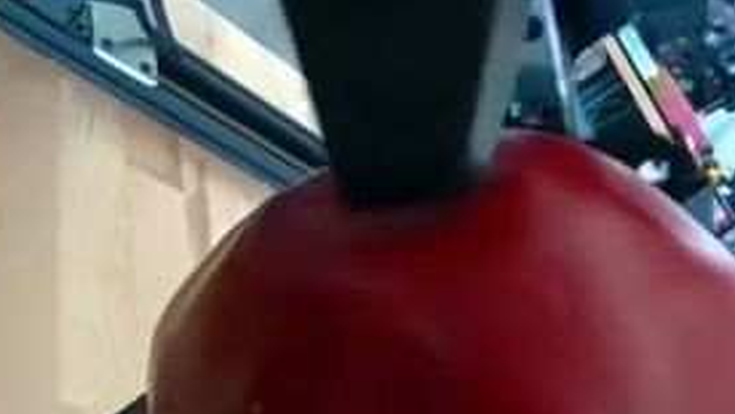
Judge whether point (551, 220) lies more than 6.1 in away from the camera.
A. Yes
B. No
B. No
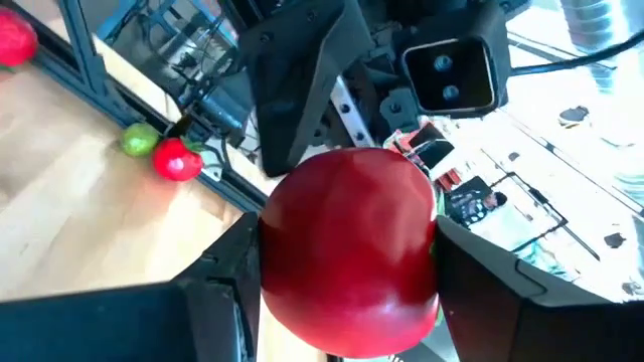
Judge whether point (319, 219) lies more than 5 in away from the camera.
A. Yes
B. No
B. No
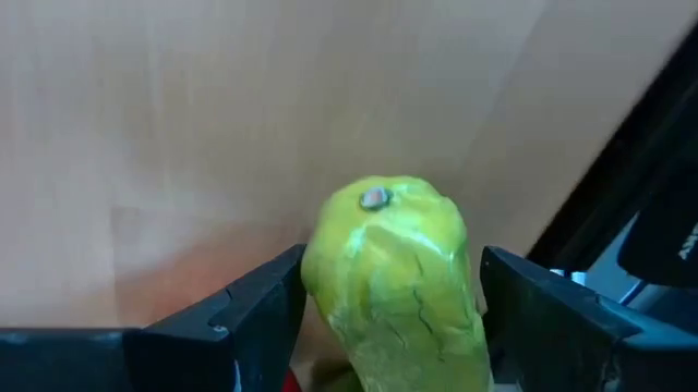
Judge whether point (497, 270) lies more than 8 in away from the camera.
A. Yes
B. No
B. No
